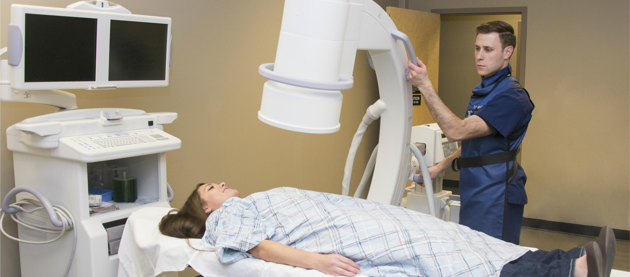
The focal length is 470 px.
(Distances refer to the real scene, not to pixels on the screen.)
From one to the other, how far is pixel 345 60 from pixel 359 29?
109mm

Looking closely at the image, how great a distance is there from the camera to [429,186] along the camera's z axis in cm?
208

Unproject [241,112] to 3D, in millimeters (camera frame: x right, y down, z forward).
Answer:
(-469, -163, 3023)

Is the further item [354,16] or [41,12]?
[41,12]

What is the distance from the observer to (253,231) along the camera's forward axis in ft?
5.36

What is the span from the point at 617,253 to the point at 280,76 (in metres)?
3.88

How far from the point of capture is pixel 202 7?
2680mm

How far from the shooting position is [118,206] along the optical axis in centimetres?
199

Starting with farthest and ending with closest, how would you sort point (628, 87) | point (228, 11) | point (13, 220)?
point (628, 87), point (228, 11), point (13, 220)

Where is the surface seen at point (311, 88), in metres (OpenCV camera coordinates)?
(-0.01, -0.11, 1.02)

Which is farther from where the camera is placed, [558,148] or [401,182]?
[558,148]

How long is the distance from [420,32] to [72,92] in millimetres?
3191

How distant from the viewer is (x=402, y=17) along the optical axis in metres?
4.20

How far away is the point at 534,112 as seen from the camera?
4379 millimetres

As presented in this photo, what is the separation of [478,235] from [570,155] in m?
3.03

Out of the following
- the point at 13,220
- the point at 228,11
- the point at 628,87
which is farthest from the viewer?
the point at 628,87

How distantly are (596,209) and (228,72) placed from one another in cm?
350

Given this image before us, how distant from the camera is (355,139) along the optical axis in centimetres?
197

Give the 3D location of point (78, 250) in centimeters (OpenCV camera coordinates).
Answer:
(-89, 42, 178)

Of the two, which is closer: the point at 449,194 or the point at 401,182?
the point at 401,182

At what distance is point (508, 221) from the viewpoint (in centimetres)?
204

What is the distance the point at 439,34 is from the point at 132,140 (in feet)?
11.7

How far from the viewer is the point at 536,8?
4.30m
